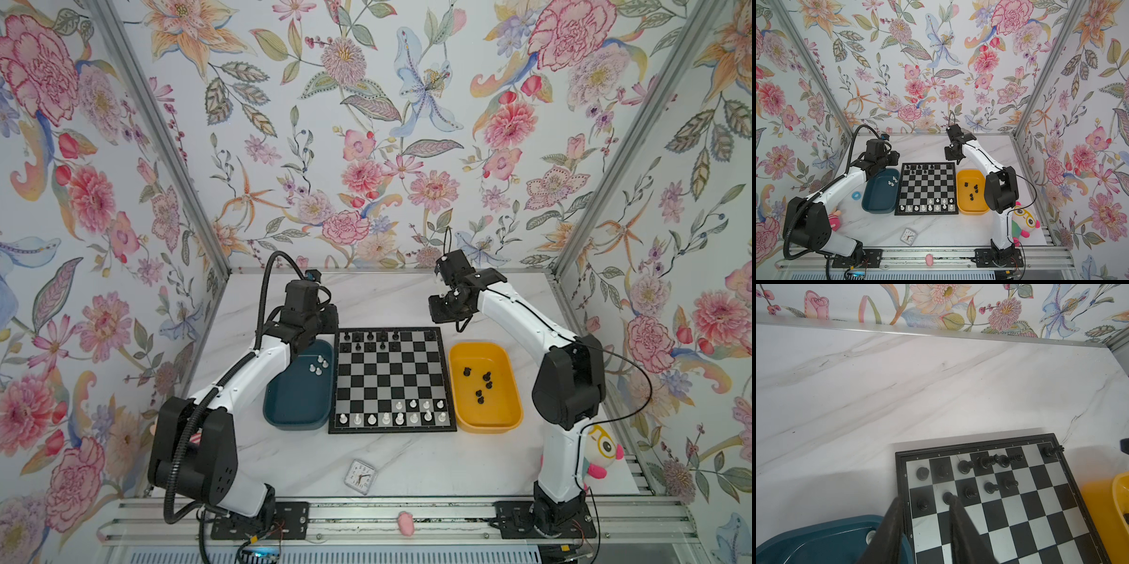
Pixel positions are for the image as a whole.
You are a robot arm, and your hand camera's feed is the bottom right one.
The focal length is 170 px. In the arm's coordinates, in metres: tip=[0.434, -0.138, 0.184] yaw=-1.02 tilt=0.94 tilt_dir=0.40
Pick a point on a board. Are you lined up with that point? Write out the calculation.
Board: pixel (1012, 511)
Spot straight below the gripper: (900, 502)
Error right in the picture ≈ 0.172 m
Error up in the picture ≈ -0.014 m
Picture right, in the arm's axes = (cos(yaw), sin(yaw)) = (cos(-1.02), sin(-1.02)) = (0.523, -0.852)
Picture up, in the arm's axes = (-sin(yaw), cos(yaw)) = (0.852, 0.523)
Move = error right × picture right + error up × picture up = 0.172 × (0.523, -0.852) + (-0.014) × (0.852, 0.523) = (0.078, -0.154) m
Target = tip + move = (0.434, -0.138) + (0.078, -0.154) = (0.512, -0.292) m
Distance to move = √(0.078² + (-0.154)²) = 0.173 m
Lined up (within 0.02 m)? 0.173 ≥ 0.02, so no
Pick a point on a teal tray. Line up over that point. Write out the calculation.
Teal tray: pixel (807, 544)
Spot straight below the gripper: (900, 502)
Error right in the picture ≈ -0.111 m
Error up in the picture ≈ -0.043 m
Picture right, in the arm's axes = (cos(yaw), sin(yaw)) = (cos(-1.02), sin(-1.02)) = (0.523, -0.852)
Picture up, in the arm's axes = (-sin(yaw), cos(yaw)) = (0.852, 0.523)
Move = error right × picture right + error up × picture up = -0.111 × (0.523, -0.852) + (-0.043) × (0.852, 0.523) = (-0.095, 0.072) m
Target = tip + move = (0.434, -0.138) + (-0.095, 0.072) = (0.339, -0.066) m
Distance to move = √((-0.095)² + 0.072²) = 0.119 m
Lined up before the move (within 0.02 m)? 0.119 ≥ 0.02, so no
